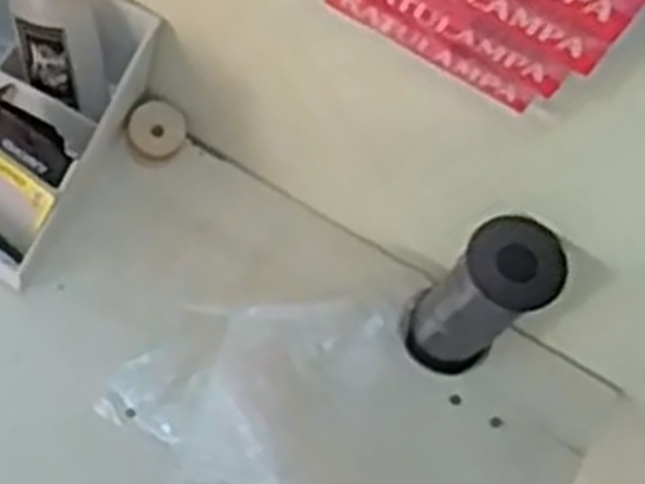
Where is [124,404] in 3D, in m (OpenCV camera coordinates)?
(-0.110, 0.090, 0.687)

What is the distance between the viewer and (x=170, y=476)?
0.677 metres

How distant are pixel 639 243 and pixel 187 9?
0.244 metres

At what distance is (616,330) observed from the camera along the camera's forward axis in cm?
70.2

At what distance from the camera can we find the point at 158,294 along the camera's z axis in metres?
0.715

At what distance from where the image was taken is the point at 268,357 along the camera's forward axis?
0.712 meters

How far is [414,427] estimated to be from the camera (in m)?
0.719

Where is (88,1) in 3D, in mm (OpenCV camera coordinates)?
(-126, -130, 665)

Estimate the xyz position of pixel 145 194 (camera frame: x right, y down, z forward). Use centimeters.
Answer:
(-10.5, -2.8, 73.7)

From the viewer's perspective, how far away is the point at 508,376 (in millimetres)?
742

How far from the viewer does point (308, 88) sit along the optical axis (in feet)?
2.107

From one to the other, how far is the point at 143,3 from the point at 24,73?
81mm

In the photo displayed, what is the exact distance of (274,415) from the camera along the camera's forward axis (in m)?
0.703

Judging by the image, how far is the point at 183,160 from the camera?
0.746 m

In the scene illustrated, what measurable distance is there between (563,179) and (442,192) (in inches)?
2.72
